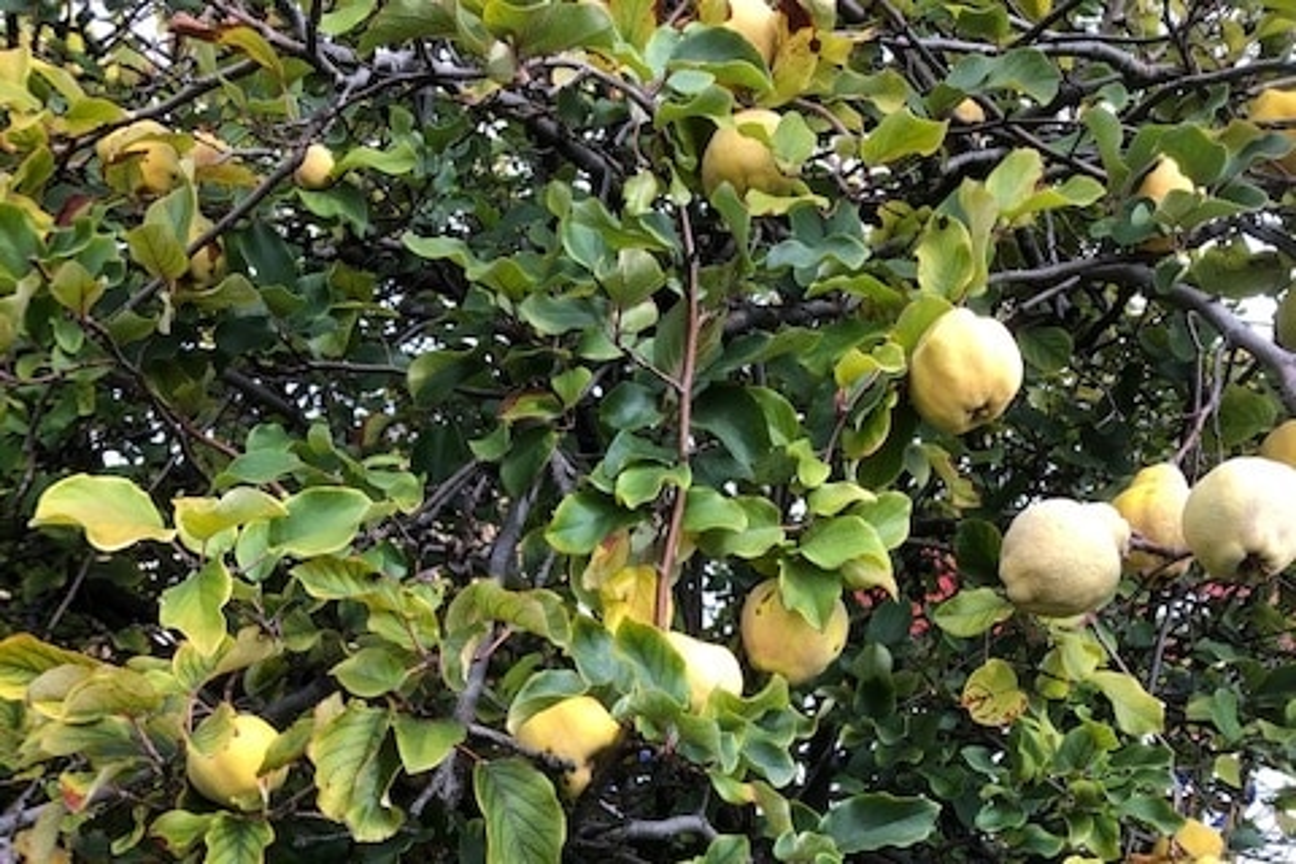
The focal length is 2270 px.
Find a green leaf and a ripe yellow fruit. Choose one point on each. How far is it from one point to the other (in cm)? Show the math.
Green leaf: pixel (101, 511), depth ≈ 131.2 cm
Ripe yellow fruit: pixel (1062, 557), depth ≈ 142.8 cm
Offset in the image plane ≈ 57.7 cm
Depth offset = 142.8 - 131.2 = 11.6 cm
Distance = √(offset in the image plane² + depth offset²) = √(57.7² + 11.6²) = 58.9 cm
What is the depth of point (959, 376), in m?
1.41
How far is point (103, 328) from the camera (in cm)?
155.1
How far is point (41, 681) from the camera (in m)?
1.34
